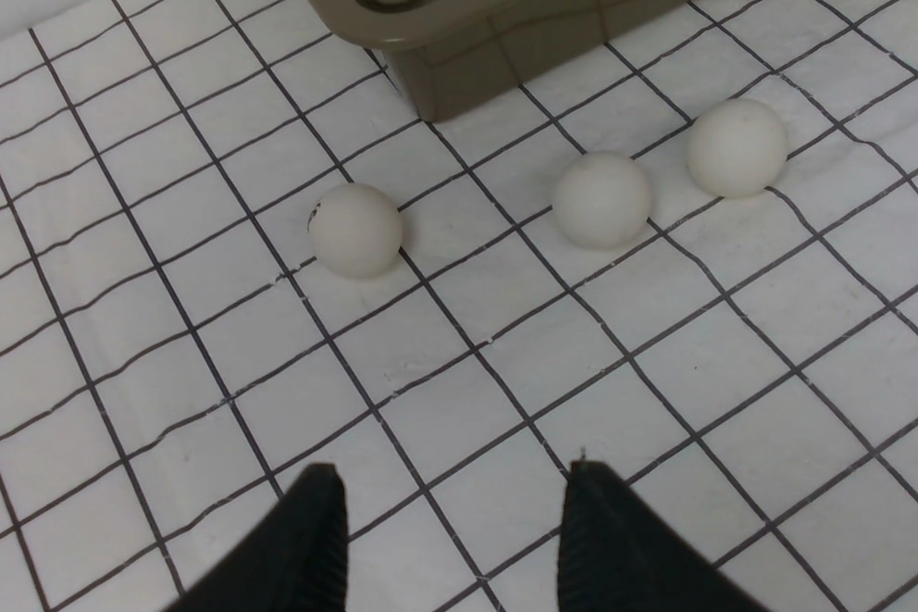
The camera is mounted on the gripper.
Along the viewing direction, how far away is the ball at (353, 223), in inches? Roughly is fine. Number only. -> 13
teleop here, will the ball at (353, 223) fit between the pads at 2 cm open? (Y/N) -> N
